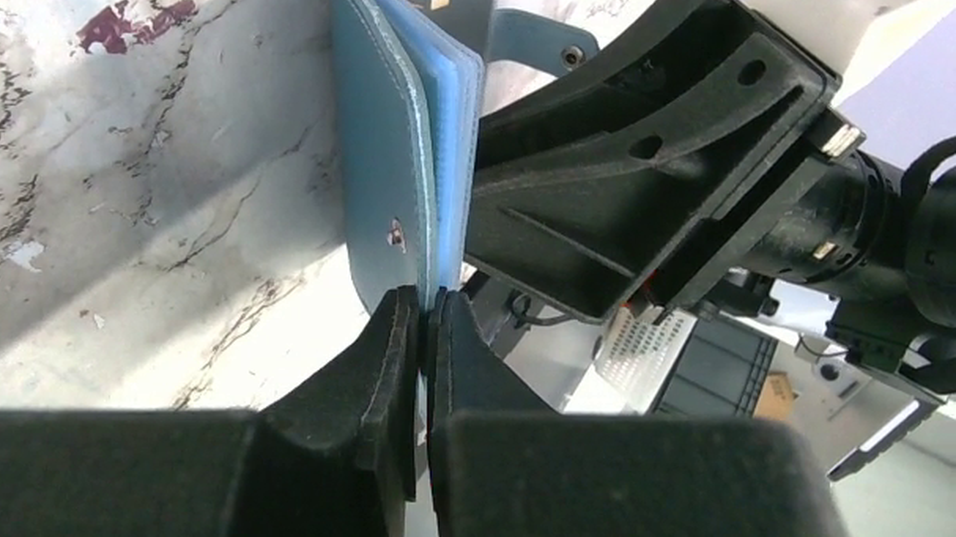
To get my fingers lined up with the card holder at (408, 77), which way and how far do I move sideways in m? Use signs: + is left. 0.002
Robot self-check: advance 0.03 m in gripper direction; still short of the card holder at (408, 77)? nope
